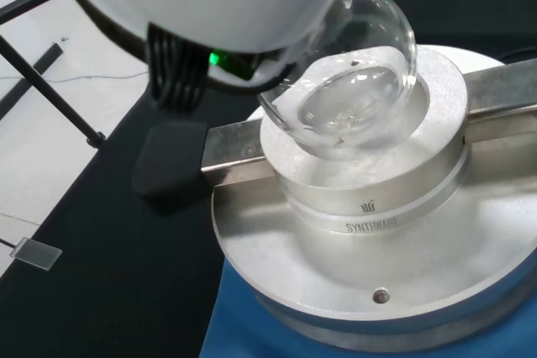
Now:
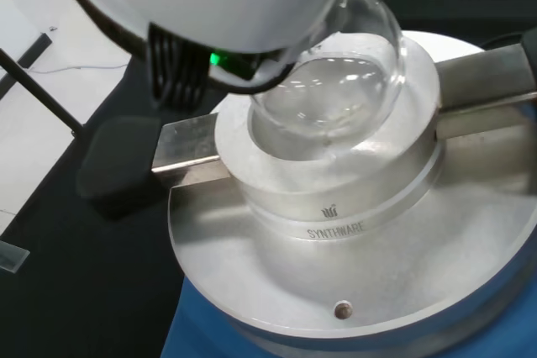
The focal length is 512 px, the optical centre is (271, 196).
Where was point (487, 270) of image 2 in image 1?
[513, 260]
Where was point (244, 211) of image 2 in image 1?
[285, 208]
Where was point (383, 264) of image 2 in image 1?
[416, 255]
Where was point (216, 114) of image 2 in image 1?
[260, 119]
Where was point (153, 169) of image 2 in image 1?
[202, 168]
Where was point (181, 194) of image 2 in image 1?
[224, 192]
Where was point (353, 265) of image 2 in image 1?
[388, 256]
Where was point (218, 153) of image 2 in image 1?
[263, 153]
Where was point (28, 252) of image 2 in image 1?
[60, 251]
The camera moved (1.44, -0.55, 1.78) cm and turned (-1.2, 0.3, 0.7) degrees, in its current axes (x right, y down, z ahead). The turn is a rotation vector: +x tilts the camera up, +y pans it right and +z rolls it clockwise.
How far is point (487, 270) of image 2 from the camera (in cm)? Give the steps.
In image 1: (513, 260)
Lens distortion: small
Without the rotation = (513, 260) rotated by (1.2, -0.3, -0.7) degrees = (510, 246)
Disparity in y = 246 − 270 = -24 px
Pixels from centre = 246 − 196 = 50 px
Depth = (focal length × move down − pixels from centre × move ahead) ÷ disparity = (512 × (-0.55) − 50 × 1.78) ÷ (-24) = (-281.6 − 89) ÷ (-24) = -370.6 ÷ (-24) = 15.4 cm
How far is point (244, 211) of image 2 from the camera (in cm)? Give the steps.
In image 1: (285, 208)
Lens distortion: small
Without the rotation = (285, 208) rotated by (1.2, -0.3, -0.7) degrees = (282, 197)
Disparity in x = 282 − 244 = 38 px
Pixels from centre = 282 − 271 = 11 px
Depth = (focal length × move right − pixels from centre × move ahead) ÷ disparity = (512 × 1.44 − 11 × 1.78) ÷ 38 = (737.28 − 19.58) ÷ 38 = 717.7 ÷ 38 = 18.9 cm
